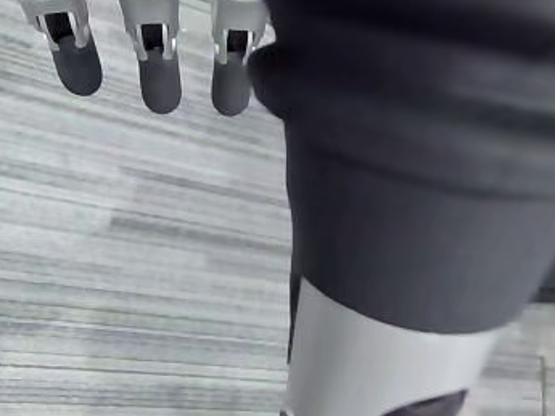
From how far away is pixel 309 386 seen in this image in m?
0.072

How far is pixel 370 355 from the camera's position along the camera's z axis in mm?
64

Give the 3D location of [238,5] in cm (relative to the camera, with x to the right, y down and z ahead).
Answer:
(-1.1, -5.9, 13.7)

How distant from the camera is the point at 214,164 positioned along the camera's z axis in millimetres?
696

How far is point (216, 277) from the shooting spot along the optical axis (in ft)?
2.223

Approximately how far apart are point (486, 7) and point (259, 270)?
0.674 meters

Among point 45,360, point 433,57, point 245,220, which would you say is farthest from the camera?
point 245,220

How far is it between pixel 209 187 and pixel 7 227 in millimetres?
261

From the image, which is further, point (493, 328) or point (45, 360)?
point (45, 360)

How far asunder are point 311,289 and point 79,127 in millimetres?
613

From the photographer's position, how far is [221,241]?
0.686 meters

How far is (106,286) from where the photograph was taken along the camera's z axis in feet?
1.991

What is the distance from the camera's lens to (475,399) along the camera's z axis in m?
0.876

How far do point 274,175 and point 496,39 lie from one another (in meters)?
0.695

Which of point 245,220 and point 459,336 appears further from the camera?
point 245,220

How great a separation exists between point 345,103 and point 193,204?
634 mm

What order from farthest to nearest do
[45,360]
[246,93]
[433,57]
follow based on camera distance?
[45,360] → [246,93] → [433,57]

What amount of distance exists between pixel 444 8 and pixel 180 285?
0.634 m

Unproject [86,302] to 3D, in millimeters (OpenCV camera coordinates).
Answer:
(-235, 115, 593)

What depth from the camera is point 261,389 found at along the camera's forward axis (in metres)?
0.690

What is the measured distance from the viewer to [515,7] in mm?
46

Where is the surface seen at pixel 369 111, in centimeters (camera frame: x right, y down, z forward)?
(1.0, -1.0, 5.1)

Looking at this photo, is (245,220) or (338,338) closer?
(338,338)
